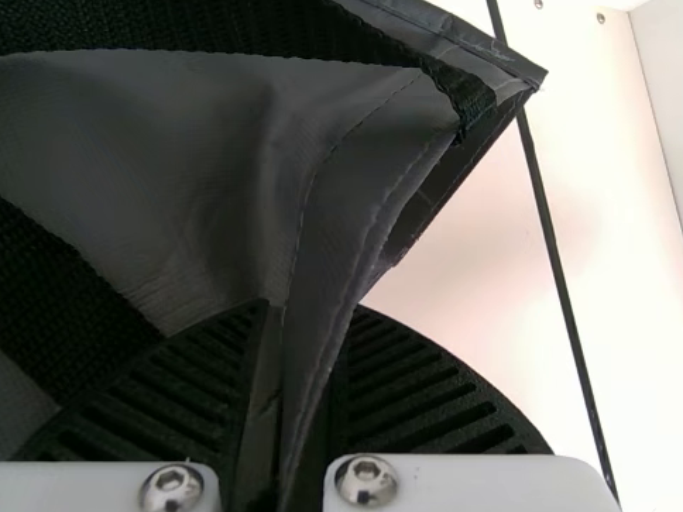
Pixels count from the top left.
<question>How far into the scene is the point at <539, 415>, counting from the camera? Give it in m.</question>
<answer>Somewhere near 0.513 m.</answer>
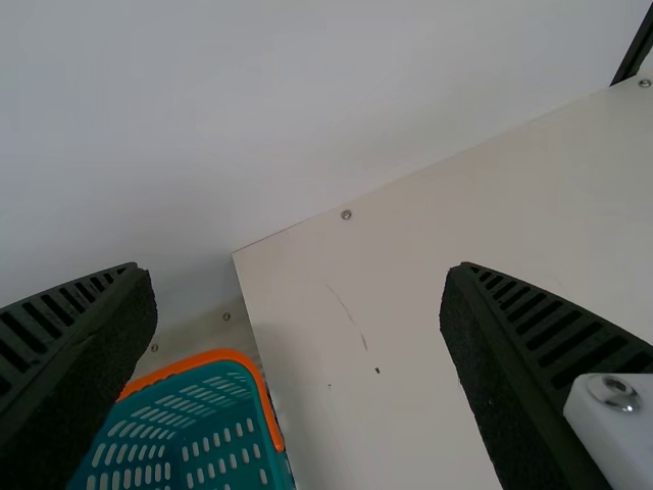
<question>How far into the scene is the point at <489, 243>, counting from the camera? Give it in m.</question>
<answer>Somewhere near 0.482 m.</answer>
